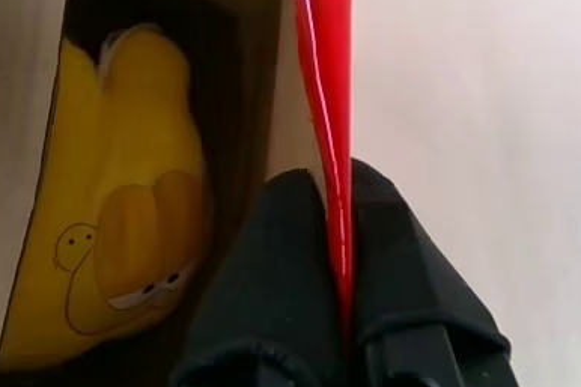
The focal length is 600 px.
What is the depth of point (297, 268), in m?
0.062
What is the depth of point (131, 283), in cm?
16.7
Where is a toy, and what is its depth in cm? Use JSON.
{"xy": [115, 246], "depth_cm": 16.0}
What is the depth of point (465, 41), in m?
0.247
